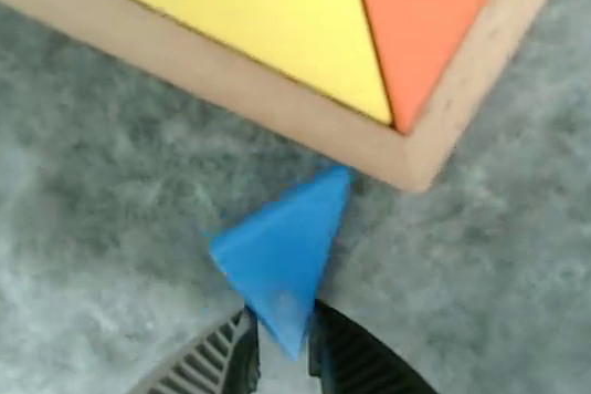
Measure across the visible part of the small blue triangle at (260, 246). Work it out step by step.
True size ≈ 2.4 cm
Endpoints: (219, 234), (326, 265)
Size in the image = √((326 - 219)² + (265 - 234)²) = 111 px
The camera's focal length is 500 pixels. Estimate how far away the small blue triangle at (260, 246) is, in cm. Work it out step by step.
Depth = focal length × true size / size in the image = 500 × 2.4 / 111 = 10.8 cm
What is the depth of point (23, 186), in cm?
10.6
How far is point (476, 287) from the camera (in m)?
0.120
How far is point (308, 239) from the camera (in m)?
0.106
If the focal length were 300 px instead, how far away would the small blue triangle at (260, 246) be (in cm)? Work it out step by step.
Depth = focal length × true size / size in the image = 300 × 2.4 / 111 = 6.5 cm
